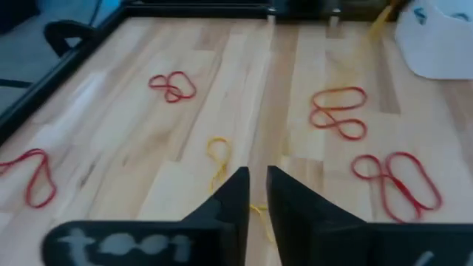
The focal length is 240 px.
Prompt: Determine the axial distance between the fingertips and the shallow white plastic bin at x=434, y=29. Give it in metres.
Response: 0.204 m

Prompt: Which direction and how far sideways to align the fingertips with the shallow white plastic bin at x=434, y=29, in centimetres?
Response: 21.6 cm right

